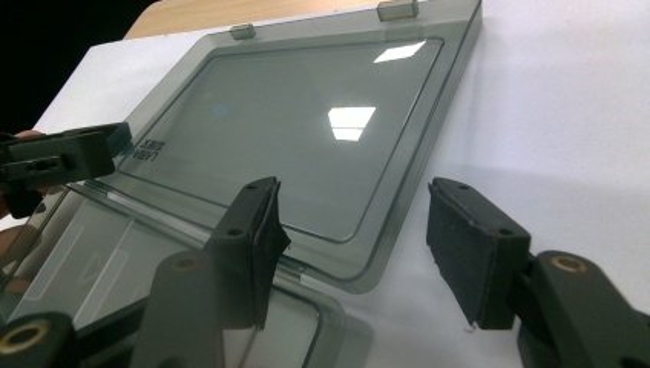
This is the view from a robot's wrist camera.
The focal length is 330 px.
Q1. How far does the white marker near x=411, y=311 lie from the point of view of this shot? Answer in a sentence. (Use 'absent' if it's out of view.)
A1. absent

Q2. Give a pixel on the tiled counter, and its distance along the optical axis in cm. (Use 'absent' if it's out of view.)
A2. absent

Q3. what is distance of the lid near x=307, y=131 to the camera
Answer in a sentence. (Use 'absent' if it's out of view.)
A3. The depth is 16.7 cm.

